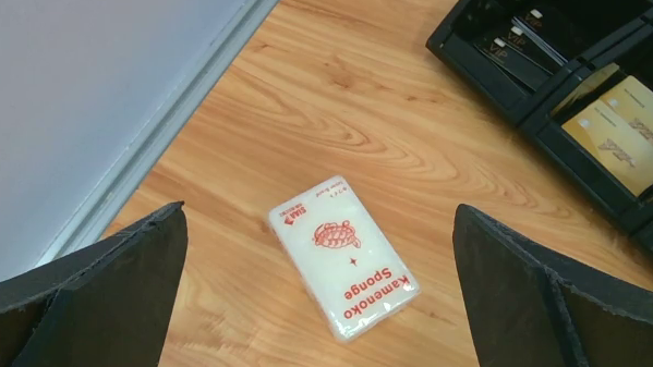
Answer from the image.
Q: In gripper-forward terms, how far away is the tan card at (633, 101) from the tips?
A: About 250 mm
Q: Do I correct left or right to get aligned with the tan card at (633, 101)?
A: Right
